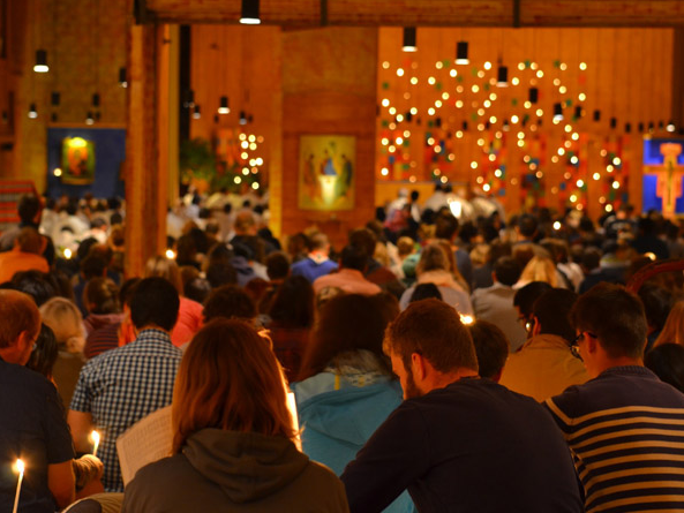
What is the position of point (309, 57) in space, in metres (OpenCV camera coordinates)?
(-0.53, -3.26, 19.38)

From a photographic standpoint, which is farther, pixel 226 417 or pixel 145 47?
pixel 145 47

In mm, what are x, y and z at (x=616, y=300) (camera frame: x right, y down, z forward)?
(869, 139, 3749)

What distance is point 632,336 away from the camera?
3729mm

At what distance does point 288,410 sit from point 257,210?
20.5m

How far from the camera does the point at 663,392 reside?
3510mm

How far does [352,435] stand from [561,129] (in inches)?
1034

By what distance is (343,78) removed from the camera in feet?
63.7

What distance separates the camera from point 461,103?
1144 inches

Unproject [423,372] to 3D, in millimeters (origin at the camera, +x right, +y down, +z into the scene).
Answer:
(222, 316, 3212)

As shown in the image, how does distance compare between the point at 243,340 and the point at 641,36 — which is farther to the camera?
the point at 641,36

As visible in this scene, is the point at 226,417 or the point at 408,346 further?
the point at 408,346

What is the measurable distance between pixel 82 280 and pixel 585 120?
22.1 meters

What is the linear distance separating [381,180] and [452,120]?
2.60 meters

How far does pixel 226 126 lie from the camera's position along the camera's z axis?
113 ft

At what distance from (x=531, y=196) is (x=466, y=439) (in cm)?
2672

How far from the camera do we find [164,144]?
1090cm

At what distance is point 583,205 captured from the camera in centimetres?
2965

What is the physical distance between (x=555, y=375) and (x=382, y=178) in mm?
24090

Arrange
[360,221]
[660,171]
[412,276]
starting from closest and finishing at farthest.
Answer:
[412,276], [360,221], [660,171]

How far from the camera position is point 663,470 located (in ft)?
11.0

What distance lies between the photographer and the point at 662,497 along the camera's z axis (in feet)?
10.9

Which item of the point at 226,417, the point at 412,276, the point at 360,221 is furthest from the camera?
the point at 360,221
